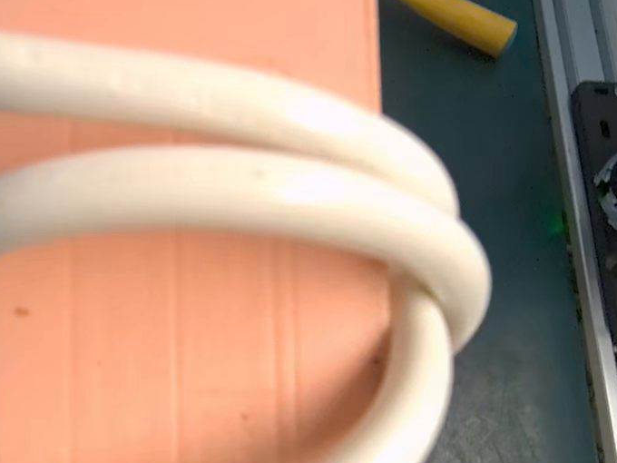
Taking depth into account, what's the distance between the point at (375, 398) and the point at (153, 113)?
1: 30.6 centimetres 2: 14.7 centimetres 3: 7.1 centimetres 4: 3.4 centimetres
4
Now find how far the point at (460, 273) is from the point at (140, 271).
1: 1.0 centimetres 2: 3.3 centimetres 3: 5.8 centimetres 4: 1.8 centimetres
2
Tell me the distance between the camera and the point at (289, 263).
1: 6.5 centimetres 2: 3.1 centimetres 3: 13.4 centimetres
1
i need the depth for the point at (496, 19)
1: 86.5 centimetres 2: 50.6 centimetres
2
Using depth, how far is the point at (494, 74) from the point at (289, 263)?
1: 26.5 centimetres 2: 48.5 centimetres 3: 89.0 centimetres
2
